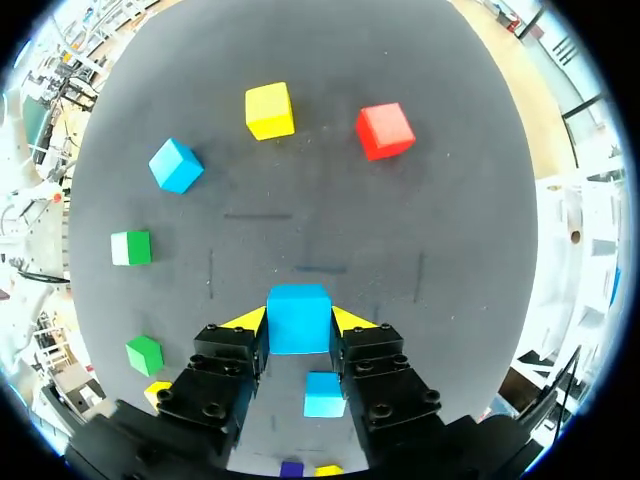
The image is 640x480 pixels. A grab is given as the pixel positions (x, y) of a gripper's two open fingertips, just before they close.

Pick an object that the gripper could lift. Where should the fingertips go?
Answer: [[241, 124], [306, 111]]

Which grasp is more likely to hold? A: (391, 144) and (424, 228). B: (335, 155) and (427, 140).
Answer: B

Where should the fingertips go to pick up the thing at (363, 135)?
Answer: [[359, 103], [394, 179]]

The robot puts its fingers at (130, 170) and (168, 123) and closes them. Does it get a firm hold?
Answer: No

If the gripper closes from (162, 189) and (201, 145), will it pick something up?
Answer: Yes

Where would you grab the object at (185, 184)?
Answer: [[160, 192], [204, 142]]

